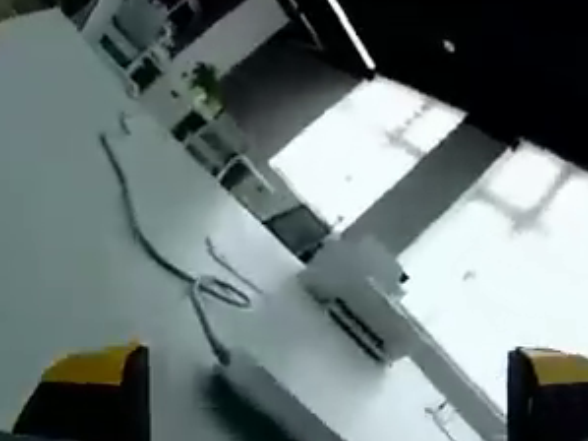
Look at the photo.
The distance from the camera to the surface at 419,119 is 407.9 cm.
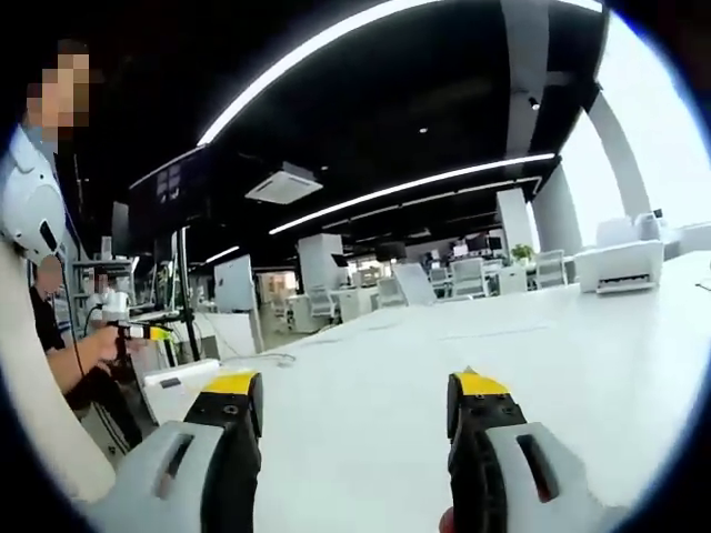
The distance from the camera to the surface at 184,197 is 78.5 cm.
